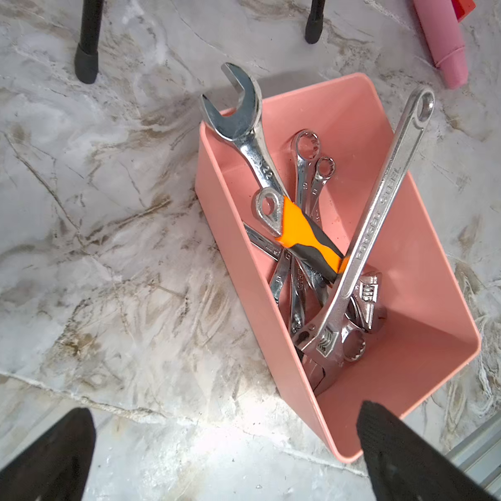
Question: Please determine how far apart the orange-and-black grip at (302, 237) and the large silver wrench at (319, 340) are. Use centimeters. Answer in a sentence.
Answer: It's about 8.4 cm.

Question: The orange-and-black grip width in centimeters? Tell me briefly.
Answer: Something like 2.6 cm.

Question: From the camera's point of view, which is nearer: the large silver wrench at (319, 340) or the orange-and-black grip? Tell me briefly.
Answer: The orange-and-black grip, by the look of it.

Question: Report the depth value at the storage box. Use centimeters. Tell me briefly.
Answer: Roughly 24.4 cm from the viewpoint.

